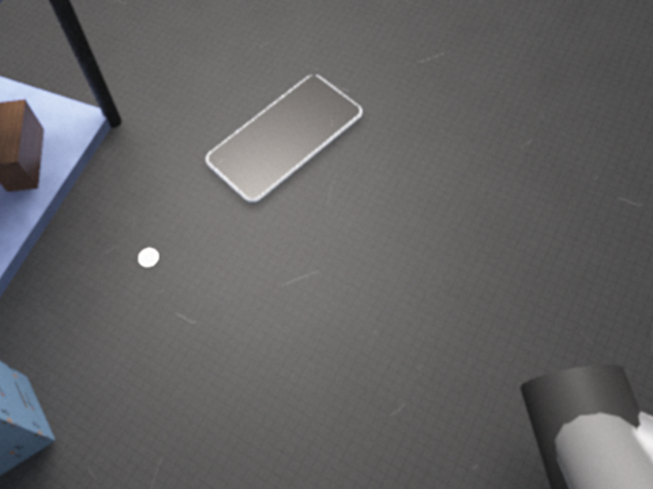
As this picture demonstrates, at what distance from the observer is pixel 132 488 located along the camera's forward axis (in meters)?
0.446

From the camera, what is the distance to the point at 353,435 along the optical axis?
47.3 cm

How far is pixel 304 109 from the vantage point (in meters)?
0.607

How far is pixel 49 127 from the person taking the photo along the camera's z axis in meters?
0.578

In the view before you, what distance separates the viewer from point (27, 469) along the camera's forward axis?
1.467 ft

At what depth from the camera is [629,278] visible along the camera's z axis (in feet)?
1.785

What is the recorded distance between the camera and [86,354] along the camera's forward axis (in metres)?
0.491
